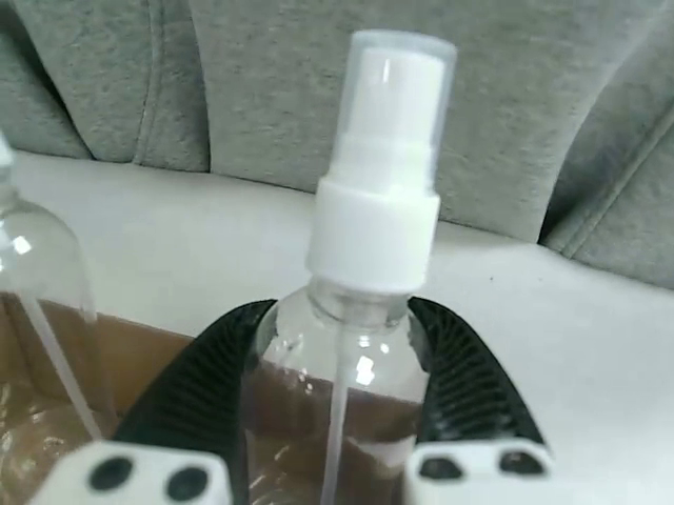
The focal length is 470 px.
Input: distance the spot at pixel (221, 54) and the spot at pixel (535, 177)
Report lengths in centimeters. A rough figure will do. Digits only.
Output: 22
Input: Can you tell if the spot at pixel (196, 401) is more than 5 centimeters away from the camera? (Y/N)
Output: Y
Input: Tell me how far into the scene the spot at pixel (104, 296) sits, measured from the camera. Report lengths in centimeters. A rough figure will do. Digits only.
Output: 26
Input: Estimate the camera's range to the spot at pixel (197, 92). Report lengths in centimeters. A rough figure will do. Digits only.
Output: 35
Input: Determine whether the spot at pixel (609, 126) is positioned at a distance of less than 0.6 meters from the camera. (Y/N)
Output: Y
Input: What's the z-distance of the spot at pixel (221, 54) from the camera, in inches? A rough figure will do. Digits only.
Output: 12
